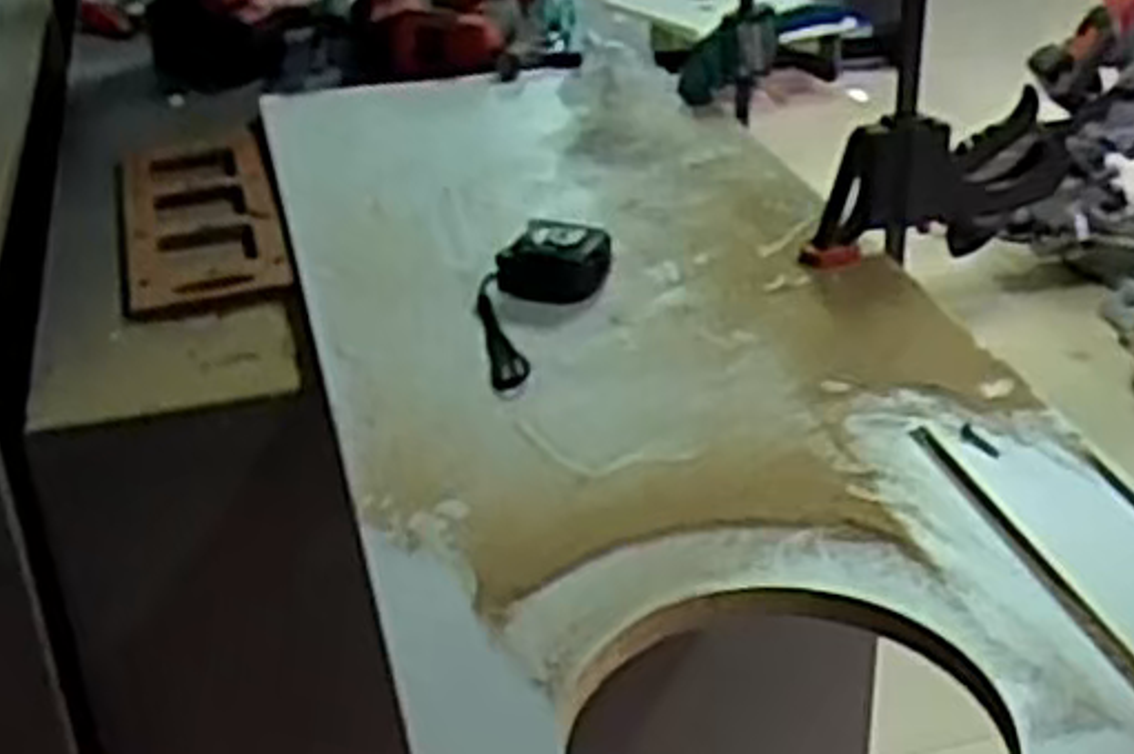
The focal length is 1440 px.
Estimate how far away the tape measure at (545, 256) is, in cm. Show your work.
Edge pixels: (494, 261), (612, 261)
True span ≈ 7.7 cm
Span in pixels = 612 - 494 = 118 px
Depth = focal length · true span / span in pixels = 1440 · 7.7 / 118 = 94.0 cm
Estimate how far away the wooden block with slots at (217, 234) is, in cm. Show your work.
Edge pixels: (120, 241), (278, 206)
True span ≈ 12.3 cm
Span in pixels = √((278 - 120)² + (241 - 206)²) = 162 px
Depth = focal length · true span / span in pixels = 1440 · 12.3 / 162 = 109.3 cm
